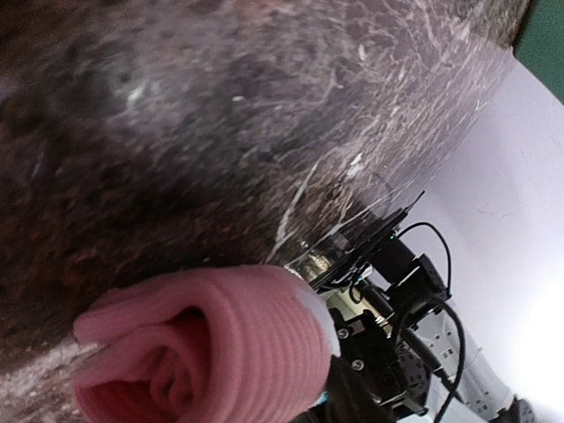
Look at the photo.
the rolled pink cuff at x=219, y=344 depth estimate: 6.1 cm
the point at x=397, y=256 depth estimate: 43.4 cm
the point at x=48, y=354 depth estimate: 6.0 cm
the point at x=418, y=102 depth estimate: 11.7 cm
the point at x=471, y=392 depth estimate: 30.4 cm
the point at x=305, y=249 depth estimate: 17.2 cm
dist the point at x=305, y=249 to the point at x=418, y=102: 10.0 cm
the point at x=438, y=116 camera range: 16.9 cm
